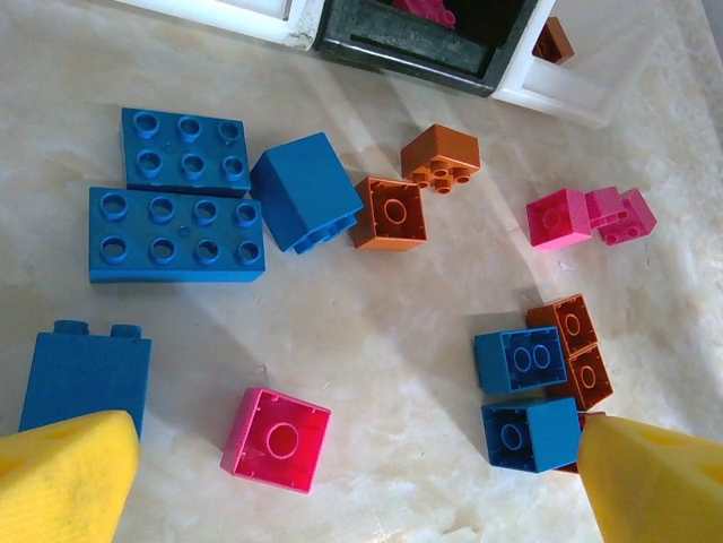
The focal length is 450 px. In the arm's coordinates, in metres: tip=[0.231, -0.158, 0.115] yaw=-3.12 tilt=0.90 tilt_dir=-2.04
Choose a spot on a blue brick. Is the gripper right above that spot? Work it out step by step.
Blue brick: pixel (310, 200)
Spot straight below the gripper: (237, 428)
Error right in the picture ≈ 0.018 m
Error up in the picture ≈ 0.091 m
Picture right, in the arm's axes = (cos(yaw), sin(yaw)) = (cos(-3.12), sin(-3.12)) = (-1.000, -0.022)
Picture up, in the arm's axes = (-sin(yaw), cos(yaw)) = (0.022, -1.000)
Move = error right · picture right + error up · picture up = 0.018 · (-1.000, -0.022) + 0.091 · (0.022, -1.000) = (-0.016, -0.091) m
Target = tip + move = (0.231, -0.158) + (-0.016, -0.091) = (0.215, -0.249) m
Distance to move = √((-0.016)² + (-0.091)²) = 0.092 m
Lined up (within 0.02 m)? 0.092 ≥ 0.02, so no
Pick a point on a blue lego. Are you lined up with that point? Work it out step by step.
Blue lego: pixel (84, 373)
Spot straight below the gripper: (237, 428)
Error right in the picture ≈ -0.053 m
Error up in the picture ≈ 0.016 m
Picture right, in the arm's axes = (cos(yaw), sin(yaw)) = (cos(-3.12), sin(-3.12)) = (-1.000, -0.022)
Picture up, in the arm's axes = (-sin(yaw), cos(yaw)) = (0.022, -1.000)
Move = error right · picture right + error up · picture up = -0.053 · (-1.000, -0.022) + 0.016 · (0.022, -1.000) = (0.053, -0.015) m
Target = tip + move = (0.231, -0.158) + (0.053, -0.015) = (0.284, -0.173) m
Distance to move = √(0.053² + (-0.015)²) = 0.055 m
Lined up (within 0.02 m)? 0.055 ≥ 0.02, so no
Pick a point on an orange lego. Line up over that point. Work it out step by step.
Orange lego: pixel (441, 158)
Spot straight below the gripper: (237, 428)
Error right in the picture ≈ 0.091 m
Error up in the picture ≈ 0.134 m
Picture right, in the arm's axes = (cos(yaw), sin(yaw)) = (cos(-3.12), sin(-3.12)) = (-1.000, -0.022)
Picture up, in the arm's axes = (-sin(yaw), cos(yaw)) = (0.022, -1.000)
Move = error right · picture right + error up · picture up = 0.091 · (-1.000, -0.022) + 0.134 · (0.022, -1.000) = (-0.088, -0.136) m
Target = tip + move = (0.231, -0.158) + (-0.088, -0.136) = (0.143, -0.294) m
Distance to move = √((-0.088)² + (-0.136)²) = 0.162 m
Lined up before the move (within 0.02 m)? 0.162 ≥ 0.02, so no
